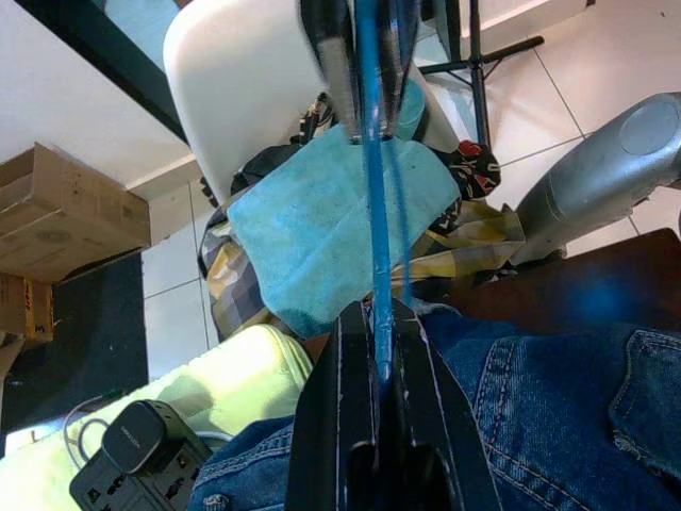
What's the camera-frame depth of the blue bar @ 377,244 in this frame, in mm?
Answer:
Around 91 mm.
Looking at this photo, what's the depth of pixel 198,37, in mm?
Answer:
Around 496 mm.
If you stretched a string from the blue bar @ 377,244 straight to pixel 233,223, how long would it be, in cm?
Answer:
Around 45.4 cm.
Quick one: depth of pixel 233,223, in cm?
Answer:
Around 52.2 cm.
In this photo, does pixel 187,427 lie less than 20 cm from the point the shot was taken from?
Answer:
Nope.
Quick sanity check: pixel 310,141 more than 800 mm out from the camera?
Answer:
Nope.
